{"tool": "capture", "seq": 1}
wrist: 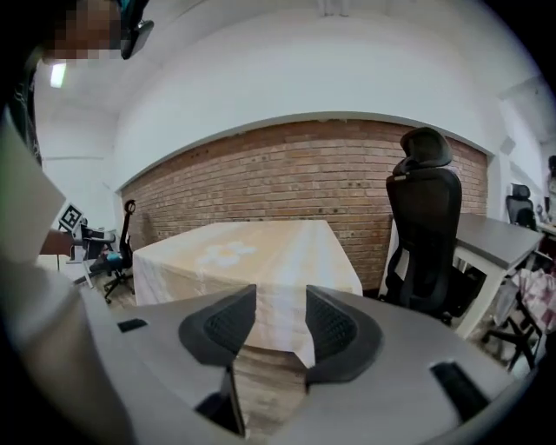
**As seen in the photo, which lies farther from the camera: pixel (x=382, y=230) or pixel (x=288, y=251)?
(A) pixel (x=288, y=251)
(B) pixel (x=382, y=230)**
B

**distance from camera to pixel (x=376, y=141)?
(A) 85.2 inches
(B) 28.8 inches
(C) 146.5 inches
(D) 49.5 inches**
B

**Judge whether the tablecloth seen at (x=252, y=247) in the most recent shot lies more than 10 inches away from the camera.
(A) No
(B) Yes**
B

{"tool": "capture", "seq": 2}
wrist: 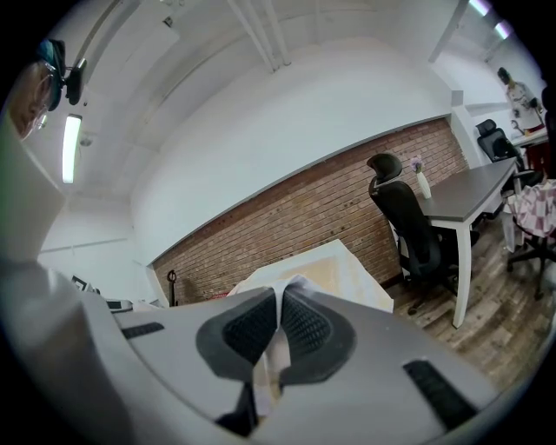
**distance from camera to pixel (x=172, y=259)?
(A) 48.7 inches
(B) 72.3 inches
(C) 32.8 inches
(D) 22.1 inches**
B

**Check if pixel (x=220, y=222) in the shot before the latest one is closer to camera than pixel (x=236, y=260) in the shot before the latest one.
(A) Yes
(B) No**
B

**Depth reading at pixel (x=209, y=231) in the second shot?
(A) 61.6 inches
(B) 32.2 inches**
A

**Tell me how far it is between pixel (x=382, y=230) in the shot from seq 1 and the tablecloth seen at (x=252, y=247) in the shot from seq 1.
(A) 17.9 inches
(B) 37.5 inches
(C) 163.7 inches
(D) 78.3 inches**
B

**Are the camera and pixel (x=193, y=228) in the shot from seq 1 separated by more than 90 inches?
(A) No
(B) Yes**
A

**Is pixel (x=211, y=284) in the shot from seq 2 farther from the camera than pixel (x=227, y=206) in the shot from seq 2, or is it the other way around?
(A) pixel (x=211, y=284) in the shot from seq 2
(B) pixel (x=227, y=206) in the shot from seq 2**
A

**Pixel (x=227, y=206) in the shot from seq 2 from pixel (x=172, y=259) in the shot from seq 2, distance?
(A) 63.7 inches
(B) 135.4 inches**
A

